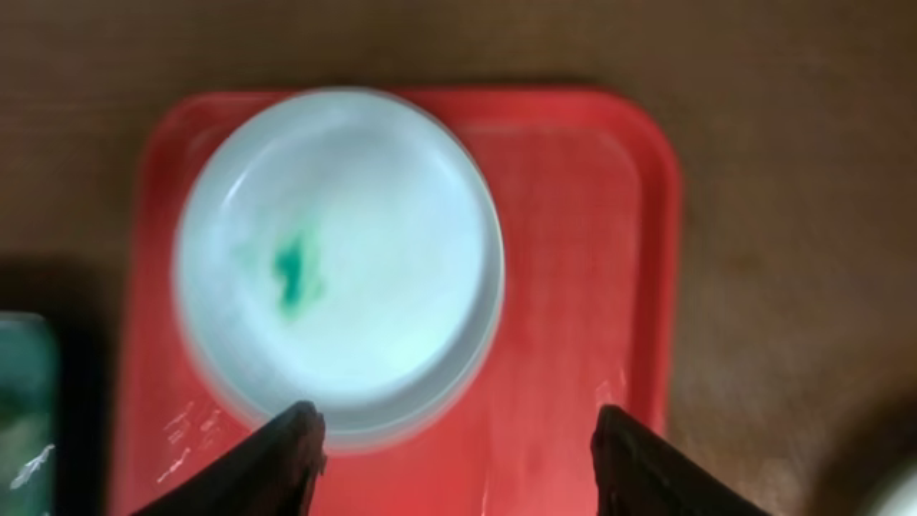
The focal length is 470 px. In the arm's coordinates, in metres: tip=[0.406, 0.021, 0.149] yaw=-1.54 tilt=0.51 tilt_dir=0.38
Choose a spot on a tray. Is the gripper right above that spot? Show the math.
Tray: pixel (575, 215)
Where the gripper would land: (511, 336)
Error right in the picture ≈ 0.034 m
Error up in the picture ≈ 0.064 m
Picture right, in the arm's axes = (cos(yaw), sin(yaw)) = (cos(-1.54), sin(-1.54)) = (0.031, -1.000)
Picture up, in the arm's axes = (-sin(yaw), cos(yaw)) = (1.000, 0.031)
Move = error right × picture right + error up × picture up = 0.034 × (0.031, -1.000) + 0.064 × (1.000, 0.031) = (0.065, -0.032) m
New position = tip + move = (0.406, 0.021) + (0.065, -0.032) = (0.471, -0.011) m
Length of the move = √(0.065² + (-0.032)²) = 0.072 m
Lined up (within 0.02 m)? 0.072 ≥ 0.02, so no
